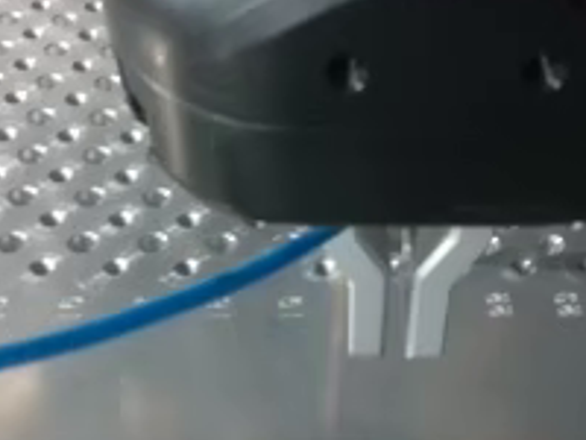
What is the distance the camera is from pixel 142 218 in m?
0.271

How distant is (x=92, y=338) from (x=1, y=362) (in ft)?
0.076

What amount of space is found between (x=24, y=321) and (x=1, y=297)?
0.011 metres

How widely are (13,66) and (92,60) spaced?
0.090 feet

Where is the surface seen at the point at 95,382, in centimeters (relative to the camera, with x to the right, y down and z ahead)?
(-5.0, 4.1, 22.6)

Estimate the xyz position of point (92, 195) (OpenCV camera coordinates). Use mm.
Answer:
(-62, -7, 281)

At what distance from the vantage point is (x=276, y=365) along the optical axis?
9.14 inches

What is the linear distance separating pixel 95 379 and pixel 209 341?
0.102 feet

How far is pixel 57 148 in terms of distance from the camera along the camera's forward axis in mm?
295

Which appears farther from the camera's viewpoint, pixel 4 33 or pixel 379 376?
pixel 4 33

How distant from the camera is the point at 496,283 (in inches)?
10.13

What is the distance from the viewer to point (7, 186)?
28.0cm

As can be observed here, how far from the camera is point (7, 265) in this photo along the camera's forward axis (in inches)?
10.06

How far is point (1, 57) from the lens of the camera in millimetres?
330

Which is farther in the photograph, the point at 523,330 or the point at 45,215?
the point at 45,215

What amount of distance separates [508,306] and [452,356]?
0.086ft

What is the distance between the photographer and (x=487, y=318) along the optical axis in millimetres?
247

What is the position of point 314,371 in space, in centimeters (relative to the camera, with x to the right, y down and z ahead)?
(0.6, 4.0, 23.1)

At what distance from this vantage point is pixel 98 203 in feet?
0.907

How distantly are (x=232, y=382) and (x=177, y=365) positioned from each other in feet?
0.051

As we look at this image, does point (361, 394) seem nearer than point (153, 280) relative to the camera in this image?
Yes

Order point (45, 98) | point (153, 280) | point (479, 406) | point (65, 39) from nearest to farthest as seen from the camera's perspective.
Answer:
1. point (479, 406)
2. point (153, 280)
3. point (45, 98)
4. point (65, 39)

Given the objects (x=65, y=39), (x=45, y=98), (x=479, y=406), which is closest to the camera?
(x=479, y=406)
